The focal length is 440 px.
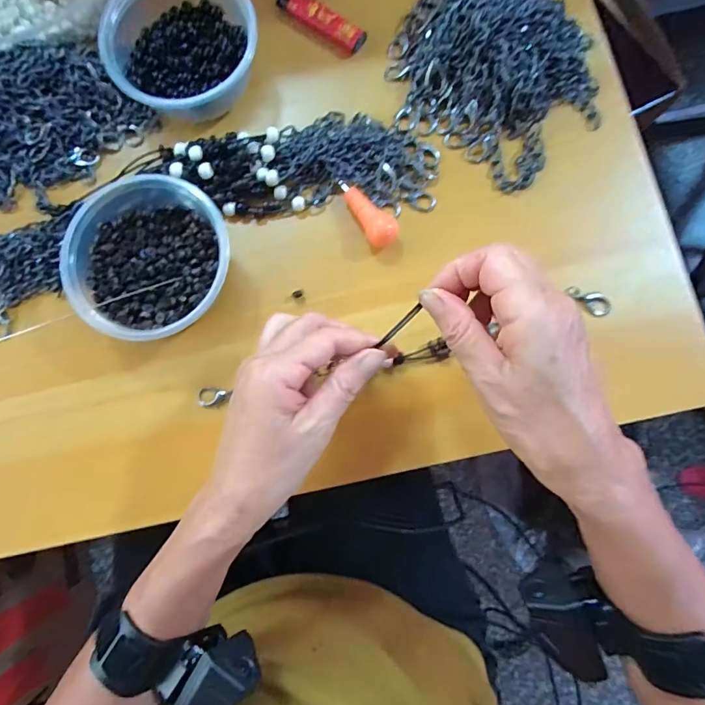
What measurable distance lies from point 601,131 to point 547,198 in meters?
0.07

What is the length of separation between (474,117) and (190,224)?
0.23m

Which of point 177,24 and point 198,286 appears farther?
point 177,24

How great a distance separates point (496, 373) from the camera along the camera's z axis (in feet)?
0.72

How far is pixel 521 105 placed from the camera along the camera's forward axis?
0.33 meters

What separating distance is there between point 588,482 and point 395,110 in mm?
297

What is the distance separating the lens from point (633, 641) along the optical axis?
24.7cm

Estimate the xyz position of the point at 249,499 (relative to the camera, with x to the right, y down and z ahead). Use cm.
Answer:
(-5.4, 7.6, 22.6)

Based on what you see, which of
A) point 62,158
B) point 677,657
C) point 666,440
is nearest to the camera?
point 677,657

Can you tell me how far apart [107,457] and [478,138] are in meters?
0.37

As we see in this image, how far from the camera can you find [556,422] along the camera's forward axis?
20.9 cm

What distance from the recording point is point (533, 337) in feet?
0.69

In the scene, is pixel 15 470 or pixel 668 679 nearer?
pixel 668 679

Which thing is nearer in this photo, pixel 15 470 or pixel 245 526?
pixel 245 526

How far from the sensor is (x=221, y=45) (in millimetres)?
335

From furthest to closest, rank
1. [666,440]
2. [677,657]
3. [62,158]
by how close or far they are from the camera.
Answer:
[666,440], [62,158], [677,657]

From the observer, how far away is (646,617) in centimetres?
23.6

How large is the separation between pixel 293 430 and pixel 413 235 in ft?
0.60

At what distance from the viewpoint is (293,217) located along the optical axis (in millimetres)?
338

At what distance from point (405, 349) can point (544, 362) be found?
5.03 inches

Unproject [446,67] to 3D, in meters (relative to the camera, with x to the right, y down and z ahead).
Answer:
(0.070, -0.215, 0.331)

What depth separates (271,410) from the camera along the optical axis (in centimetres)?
22.7

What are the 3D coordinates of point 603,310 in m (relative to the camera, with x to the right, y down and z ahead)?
(0.182, -0.031, 0.329)
